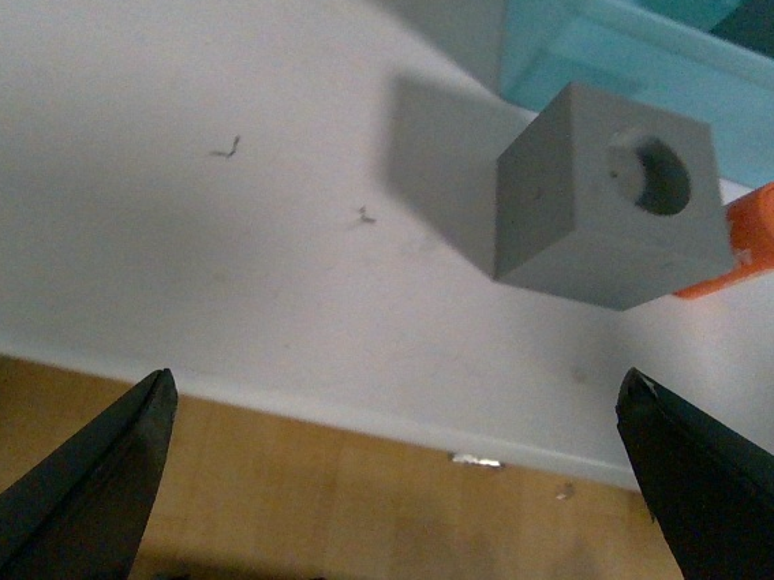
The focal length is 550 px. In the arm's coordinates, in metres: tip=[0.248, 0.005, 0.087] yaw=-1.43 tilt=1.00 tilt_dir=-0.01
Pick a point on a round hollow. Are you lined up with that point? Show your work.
Round hollow: pixel (660, 179)
Where the gripper would land if it went straight down: (206, 510)
Gap right in the image ≈ 0.193 m
Gap up in the image ≈ 0.145 m
Image right, in the arm's axes = (cos(yaw), sin(yaw)) = (cos(-1.43), sin(-1.43)) = (0.140, -0.990)
Image up, in the arm's axes = (-sin(yaw), cos(yaw)) = (0.990, 0.140)
Move = gap right · image right + gap up · image up = 0.193 · (0.140, -0.990) + 0.145 · (0.990, 0.140) = (0.171, -0.171) m
New position = tip + move = (0.248, 0.005) + (0.171, -0.171) = (0.419, -0.166) m
Distance to move = √(0.171² + (-0.171)²) = 0.242 m
Lined up (within 0.02 m)? 0.242 ≥ 0.02, so no
